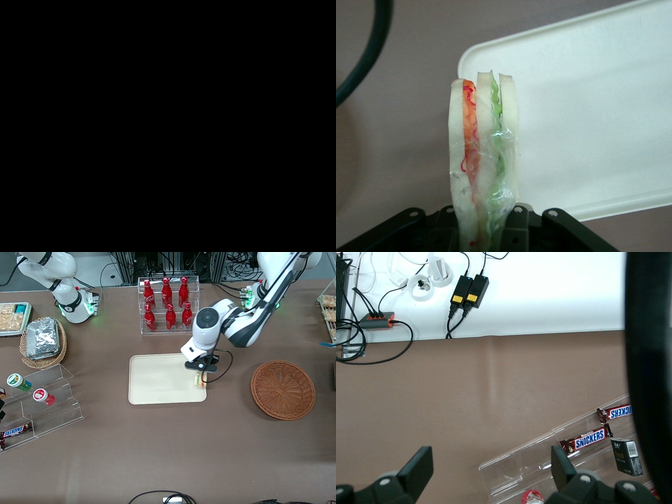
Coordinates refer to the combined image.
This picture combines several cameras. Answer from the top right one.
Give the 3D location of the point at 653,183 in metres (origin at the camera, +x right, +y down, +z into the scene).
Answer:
(0.207, 0.077, 0.284)

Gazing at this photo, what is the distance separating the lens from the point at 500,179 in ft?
0.401

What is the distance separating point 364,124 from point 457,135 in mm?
232

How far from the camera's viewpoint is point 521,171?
288mm

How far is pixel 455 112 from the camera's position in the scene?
136 millimetres

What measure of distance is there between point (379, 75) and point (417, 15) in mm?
95

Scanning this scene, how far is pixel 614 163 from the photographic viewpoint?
280mm

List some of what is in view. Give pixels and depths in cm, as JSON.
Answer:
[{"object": "sandwich", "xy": [483, 157], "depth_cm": 12.6}]

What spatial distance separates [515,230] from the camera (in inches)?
3.62

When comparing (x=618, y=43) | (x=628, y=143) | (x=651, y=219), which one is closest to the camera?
(x=618, y=43)

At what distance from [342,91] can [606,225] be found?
42.2 cm

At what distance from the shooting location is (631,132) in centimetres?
27.1

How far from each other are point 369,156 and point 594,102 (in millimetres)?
326

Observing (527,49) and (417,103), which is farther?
(417,103)

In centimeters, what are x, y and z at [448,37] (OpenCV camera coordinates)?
(-7.3, -11.7, 26.0)

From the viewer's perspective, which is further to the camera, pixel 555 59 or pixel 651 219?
pixel 651 219

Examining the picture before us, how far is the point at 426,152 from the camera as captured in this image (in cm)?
29.1

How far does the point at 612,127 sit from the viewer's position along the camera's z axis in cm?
27.1
